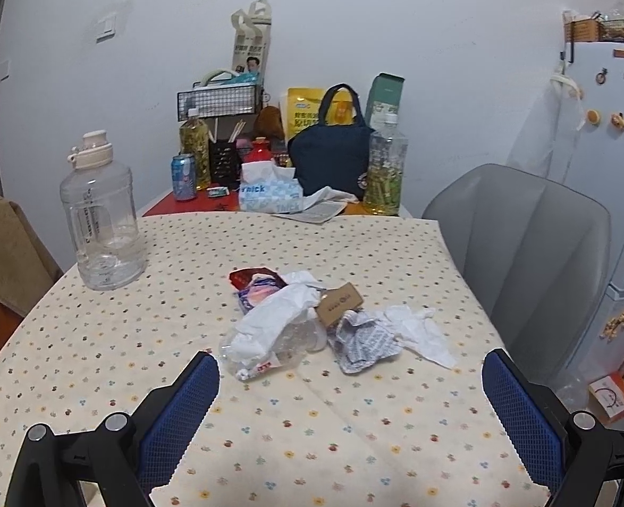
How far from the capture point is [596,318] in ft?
2.654

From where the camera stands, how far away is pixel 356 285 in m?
0.471

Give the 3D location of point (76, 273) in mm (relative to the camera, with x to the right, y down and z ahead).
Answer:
(-416, 31, 464)

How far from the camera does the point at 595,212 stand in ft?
1.575

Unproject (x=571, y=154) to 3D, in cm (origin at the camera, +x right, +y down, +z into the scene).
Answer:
(92.2, -37.3, 86.8)

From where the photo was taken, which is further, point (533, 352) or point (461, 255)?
point (461, 255)

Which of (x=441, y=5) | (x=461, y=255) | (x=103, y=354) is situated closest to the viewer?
(x=103, y=354)

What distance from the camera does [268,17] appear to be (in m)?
0.866

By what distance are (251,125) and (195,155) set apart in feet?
0.734

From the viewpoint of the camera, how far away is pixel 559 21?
0.787 m

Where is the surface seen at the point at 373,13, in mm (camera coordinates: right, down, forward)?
(183, -819, 877)

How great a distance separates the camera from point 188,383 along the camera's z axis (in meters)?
0.091

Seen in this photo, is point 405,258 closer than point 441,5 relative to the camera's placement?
Yes

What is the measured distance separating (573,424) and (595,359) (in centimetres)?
134.9

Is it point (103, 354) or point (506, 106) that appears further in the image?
point (506, 106)

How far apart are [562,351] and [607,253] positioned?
21.2 centimetres

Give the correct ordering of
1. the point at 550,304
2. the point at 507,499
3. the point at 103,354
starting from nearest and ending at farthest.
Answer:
1. the point at 507,499
2. the point at 103,354
3. the point at 550,304

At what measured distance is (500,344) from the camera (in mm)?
353

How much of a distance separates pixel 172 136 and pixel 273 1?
0.586 meters

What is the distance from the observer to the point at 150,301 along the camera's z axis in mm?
416

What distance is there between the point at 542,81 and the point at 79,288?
1.556m

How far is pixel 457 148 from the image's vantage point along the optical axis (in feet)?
3.580

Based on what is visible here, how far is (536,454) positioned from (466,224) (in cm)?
75.1
